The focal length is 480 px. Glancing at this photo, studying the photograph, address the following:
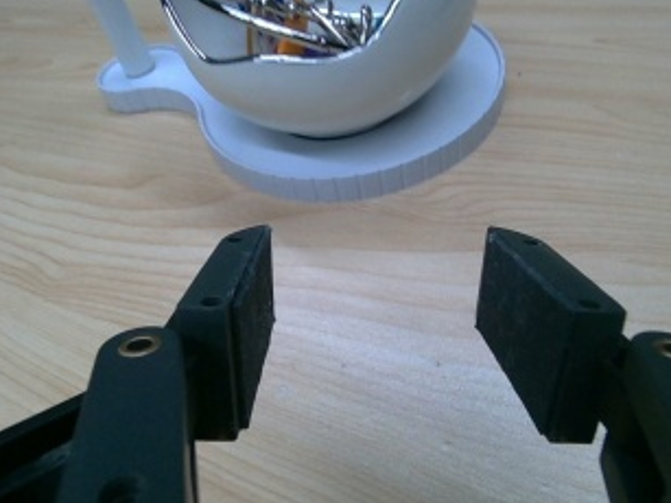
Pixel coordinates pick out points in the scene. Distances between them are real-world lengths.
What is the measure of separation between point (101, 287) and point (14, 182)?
120mm

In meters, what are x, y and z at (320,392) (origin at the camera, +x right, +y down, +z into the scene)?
(-0.005, 0.049, 0.166)

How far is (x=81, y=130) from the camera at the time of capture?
302 millimetres

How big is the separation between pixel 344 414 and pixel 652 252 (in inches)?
5.09

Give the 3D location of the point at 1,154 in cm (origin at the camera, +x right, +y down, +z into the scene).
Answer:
(-21.4, -6.3, 30.3)

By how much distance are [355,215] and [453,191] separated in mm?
45

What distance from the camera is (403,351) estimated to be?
0.170 m

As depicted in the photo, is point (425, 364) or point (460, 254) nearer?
point (425, 364)

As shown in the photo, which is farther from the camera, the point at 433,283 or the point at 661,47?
the point at 661,47

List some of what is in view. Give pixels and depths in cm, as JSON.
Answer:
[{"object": "bowl", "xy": [335, 60], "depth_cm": 16.8}]

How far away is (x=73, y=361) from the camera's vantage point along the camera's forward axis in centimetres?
19.3

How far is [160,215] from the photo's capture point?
23.7 cm

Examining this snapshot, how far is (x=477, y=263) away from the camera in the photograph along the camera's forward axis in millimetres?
187

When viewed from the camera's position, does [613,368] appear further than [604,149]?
No

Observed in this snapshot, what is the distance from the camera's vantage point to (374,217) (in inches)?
8.32

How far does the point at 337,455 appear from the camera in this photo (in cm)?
15.2

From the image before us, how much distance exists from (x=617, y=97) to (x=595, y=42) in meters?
0.053

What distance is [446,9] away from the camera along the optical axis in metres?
0.173
